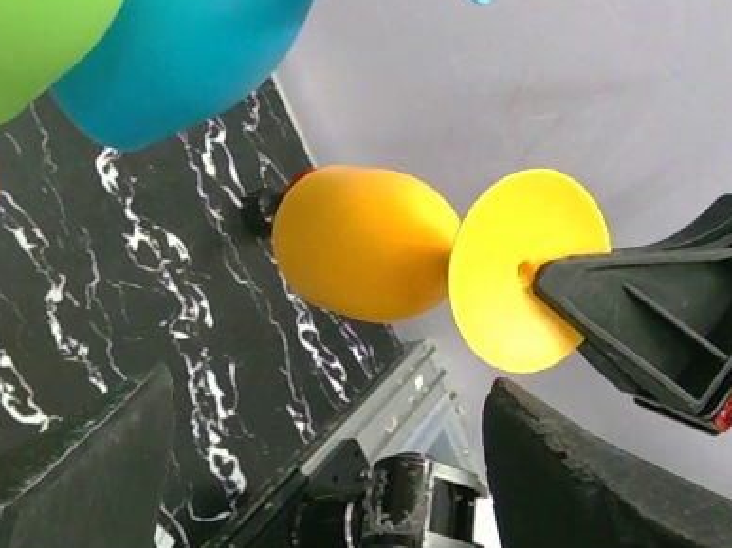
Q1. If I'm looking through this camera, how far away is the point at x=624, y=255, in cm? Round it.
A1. 28 cm

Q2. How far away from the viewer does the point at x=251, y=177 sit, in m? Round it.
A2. 0.65 m

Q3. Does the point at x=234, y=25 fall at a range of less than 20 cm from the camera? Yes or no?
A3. no

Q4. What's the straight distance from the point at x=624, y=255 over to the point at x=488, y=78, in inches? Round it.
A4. 17 in

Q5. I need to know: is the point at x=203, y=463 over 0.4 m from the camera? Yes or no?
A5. yes

